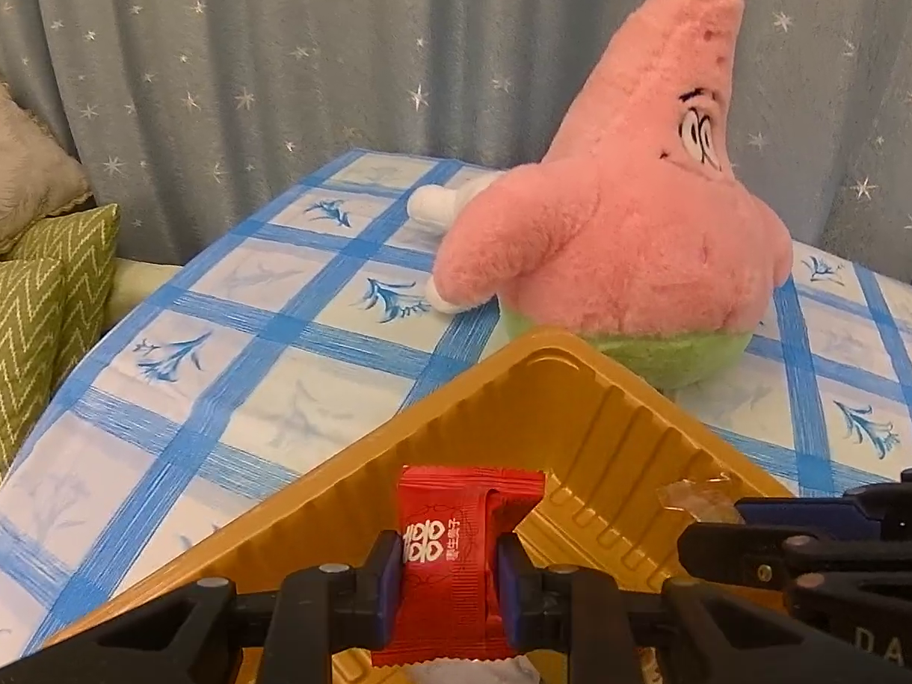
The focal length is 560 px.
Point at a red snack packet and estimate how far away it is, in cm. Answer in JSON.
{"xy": [455, 513], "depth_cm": 15.0}
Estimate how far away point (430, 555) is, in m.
0.145
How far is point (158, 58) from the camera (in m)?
0.625
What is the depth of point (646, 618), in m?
0.088
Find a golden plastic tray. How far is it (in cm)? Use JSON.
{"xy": [550, 405], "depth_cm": 26.2}
